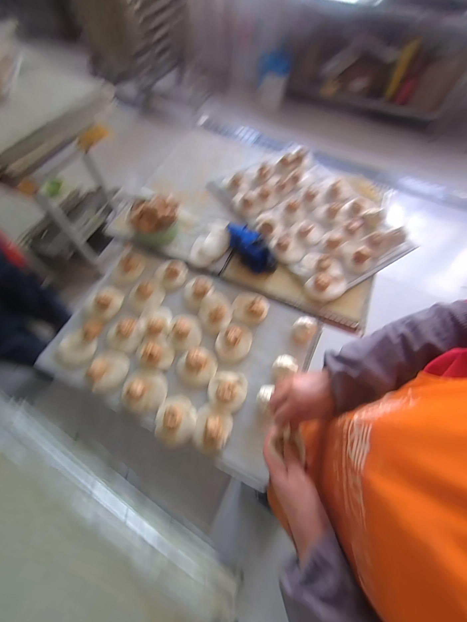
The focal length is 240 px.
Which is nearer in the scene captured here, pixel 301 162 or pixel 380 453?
pixel 380 453

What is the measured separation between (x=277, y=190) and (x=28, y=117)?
3.540ft

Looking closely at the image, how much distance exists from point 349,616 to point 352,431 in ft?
0.565

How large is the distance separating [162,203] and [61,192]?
5.044 ft

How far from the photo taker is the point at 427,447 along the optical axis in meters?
0.205

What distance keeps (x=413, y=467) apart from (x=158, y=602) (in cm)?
42.1

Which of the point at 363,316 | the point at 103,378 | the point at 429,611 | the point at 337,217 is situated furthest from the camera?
the point at 337,217

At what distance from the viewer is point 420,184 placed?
205.4 cm

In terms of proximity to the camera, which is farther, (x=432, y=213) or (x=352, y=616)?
(x=432, y=213)

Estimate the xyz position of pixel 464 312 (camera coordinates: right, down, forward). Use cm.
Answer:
(31.7, 0.3, 33.6)

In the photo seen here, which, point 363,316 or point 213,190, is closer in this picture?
point 363,316

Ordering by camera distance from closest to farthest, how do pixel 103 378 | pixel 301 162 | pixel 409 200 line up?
pixel 103 378 → pixel 301 162 → pixel 409 200

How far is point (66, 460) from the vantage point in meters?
0.467

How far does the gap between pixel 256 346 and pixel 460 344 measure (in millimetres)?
378

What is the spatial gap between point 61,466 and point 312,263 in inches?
28.93

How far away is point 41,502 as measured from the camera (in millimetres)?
414

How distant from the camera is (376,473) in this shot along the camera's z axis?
0.235 meters

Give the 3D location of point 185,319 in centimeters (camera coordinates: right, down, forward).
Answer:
(-12.3, 2.3, 62.8)

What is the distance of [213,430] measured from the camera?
1.652 ft

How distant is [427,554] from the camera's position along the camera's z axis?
6.61 inches

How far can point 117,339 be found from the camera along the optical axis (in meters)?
0.612

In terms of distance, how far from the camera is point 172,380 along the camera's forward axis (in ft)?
1.876

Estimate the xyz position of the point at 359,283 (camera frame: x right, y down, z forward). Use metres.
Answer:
(0.355, -0.076, 0.686)
